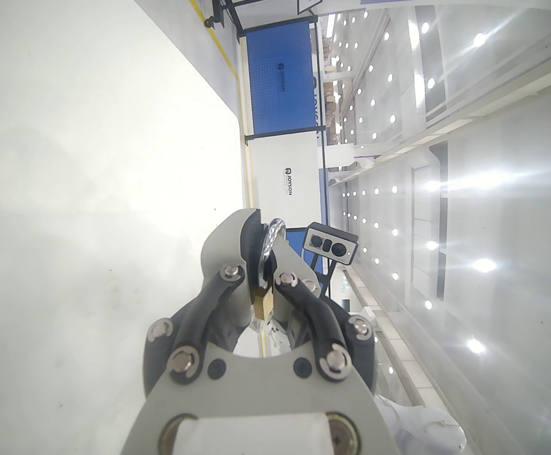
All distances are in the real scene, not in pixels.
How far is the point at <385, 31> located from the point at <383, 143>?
around 2.24 metres
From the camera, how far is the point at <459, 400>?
around 3.42 metres
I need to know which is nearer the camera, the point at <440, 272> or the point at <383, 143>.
the point at <440, 272>
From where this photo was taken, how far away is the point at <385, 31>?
around 3.88 metres
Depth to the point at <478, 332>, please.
around 3.22 metres
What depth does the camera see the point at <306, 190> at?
around 3.14 metres
